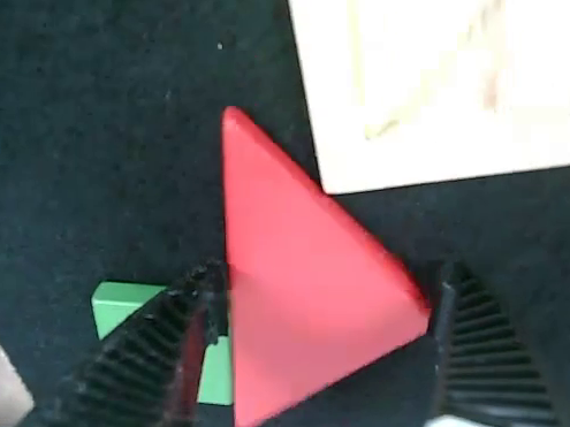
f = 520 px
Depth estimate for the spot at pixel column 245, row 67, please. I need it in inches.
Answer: 4.1 in.
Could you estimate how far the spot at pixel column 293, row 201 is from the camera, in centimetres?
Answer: 11.2 cm.
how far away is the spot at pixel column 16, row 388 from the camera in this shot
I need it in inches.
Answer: 6.7 in.
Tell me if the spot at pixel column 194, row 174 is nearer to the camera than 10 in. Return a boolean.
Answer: True
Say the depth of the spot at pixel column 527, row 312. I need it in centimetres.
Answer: 13.2 cm.
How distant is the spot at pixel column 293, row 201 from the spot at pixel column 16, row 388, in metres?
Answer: 0.122 m.
